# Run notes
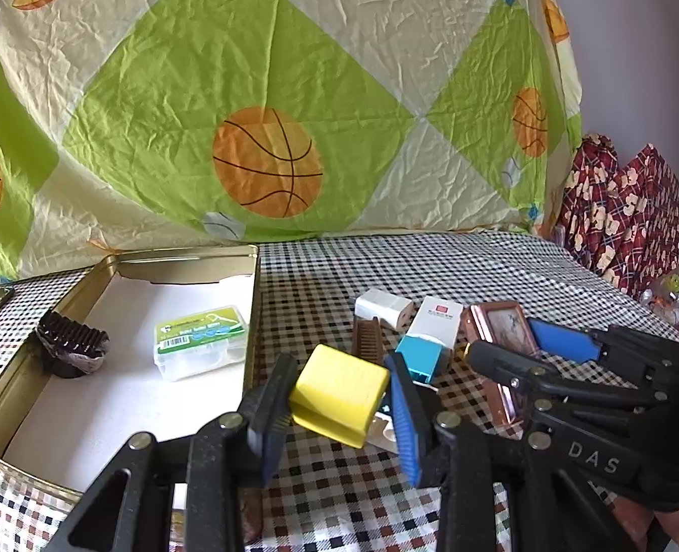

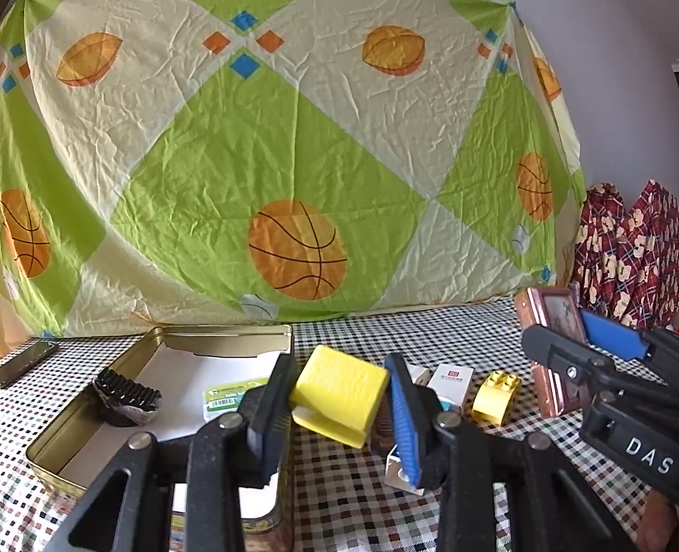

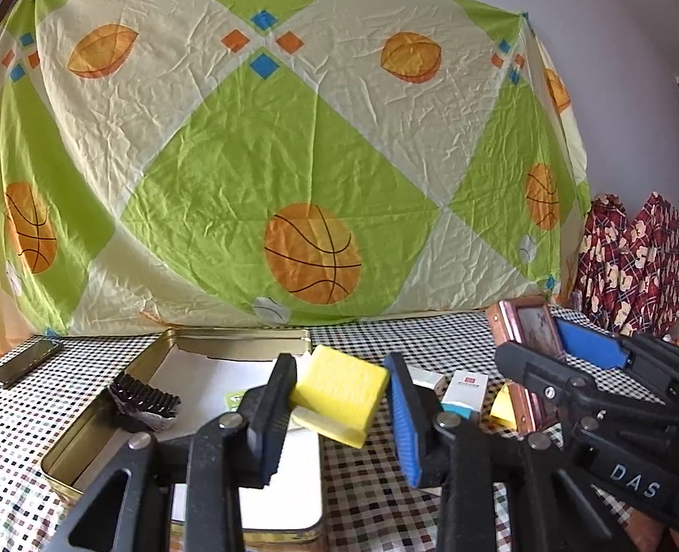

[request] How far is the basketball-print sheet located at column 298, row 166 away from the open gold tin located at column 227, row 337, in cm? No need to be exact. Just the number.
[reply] 27
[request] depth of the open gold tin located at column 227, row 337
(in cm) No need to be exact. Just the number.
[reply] 38
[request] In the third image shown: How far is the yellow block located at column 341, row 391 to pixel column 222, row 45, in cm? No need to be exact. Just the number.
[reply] 52
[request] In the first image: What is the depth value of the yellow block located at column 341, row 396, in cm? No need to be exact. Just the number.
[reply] 10
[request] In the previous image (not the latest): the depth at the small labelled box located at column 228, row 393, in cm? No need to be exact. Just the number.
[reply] 26
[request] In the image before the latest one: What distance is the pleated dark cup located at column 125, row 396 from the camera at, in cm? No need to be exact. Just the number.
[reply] 21
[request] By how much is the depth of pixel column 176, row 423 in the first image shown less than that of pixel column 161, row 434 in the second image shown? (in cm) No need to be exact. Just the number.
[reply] 5
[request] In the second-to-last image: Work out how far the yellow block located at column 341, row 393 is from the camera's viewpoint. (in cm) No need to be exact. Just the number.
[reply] 10
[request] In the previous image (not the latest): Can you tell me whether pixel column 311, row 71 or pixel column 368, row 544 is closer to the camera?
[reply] pixel column 368, row 544
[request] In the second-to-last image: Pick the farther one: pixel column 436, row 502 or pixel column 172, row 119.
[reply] pixel column 172, row 119
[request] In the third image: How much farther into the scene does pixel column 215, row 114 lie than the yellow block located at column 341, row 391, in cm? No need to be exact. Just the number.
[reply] 29
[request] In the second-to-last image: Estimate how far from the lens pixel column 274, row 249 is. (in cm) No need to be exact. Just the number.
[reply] 46
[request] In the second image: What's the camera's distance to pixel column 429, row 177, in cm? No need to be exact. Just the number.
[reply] 51
